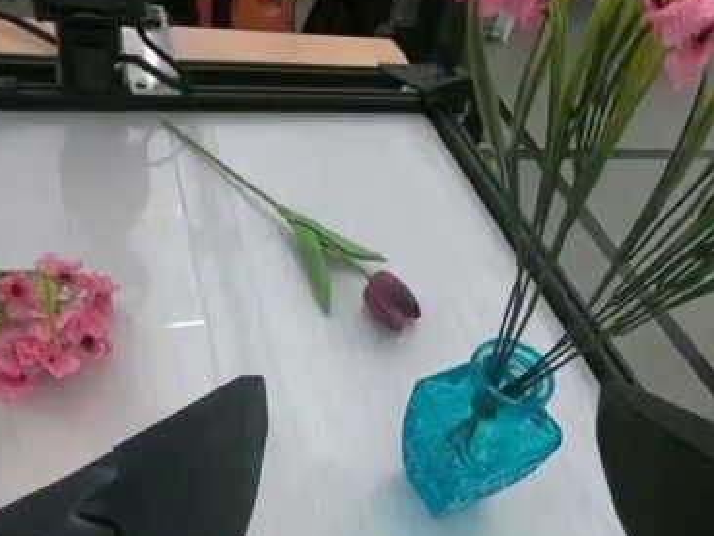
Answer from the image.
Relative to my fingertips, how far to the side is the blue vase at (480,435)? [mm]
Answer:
Estimate: 46 millimetres right.
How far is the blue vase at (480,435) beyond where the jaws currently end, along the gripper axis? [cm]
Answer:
Approximately 19.9 centimetres.
